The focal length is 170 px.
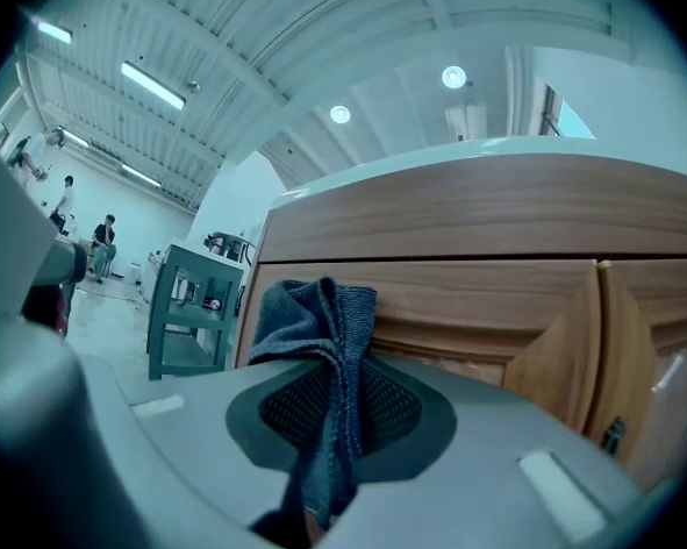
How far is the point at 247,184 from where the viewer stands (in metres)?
3.296

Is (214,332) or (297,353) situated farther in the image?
(214,332)

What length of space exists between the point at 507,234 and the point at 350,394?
0.392 ft

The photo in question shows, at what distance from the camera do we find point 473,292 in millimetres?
77

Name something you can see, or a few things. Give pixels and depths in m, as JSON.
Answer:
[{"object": "cloth", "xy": [350, 347], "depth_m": 0.087}, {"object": "door panel", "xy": [474, 313], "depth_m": 0.075}]

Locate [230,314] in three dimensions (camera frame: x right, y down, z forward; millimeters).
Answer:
(-621, 226, 871)

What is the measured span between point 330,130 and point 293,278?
688.8cm

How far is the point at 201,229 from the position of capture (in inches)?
92.62

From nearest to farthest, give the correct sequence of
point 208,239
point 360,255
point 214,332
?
point 360,255, point 214,332, point 208,239

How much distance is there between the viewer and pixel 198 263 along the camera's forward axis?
706 millimetres

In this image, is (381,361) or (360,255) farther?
(360,255)

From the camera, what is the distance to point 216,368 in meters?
0.765

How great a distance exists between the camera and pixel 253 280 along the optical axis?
19.1 centimetres

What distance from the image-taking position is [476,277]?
0.078 metres

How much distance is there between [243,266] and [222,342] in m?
0.432

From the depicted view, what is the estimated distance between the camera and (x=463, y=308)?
0.079m

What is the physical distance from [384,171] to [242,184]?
4.170 meters

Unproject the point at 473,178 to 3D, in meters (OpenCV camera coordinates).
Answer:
(0.083, -0.060, 0.087)
